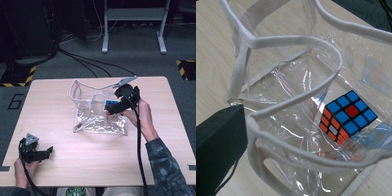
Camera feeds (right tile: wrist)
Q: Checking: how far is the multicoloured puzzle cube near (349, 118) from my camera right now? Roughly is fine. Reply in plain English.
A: Maybe 0.24 metres.
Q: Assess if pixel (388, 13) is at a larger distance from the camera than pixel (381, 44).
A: Yes
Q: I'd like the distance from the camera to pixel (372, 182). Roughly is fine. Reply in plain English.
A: 0.25 metres, roughly.
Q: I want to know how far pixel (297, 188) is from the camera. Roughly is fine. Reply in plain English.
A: Approximately 0.25 metres.
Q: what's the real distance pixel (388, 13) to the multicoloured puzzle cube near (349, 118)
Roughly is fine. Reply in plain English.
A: About 1.60 metres.
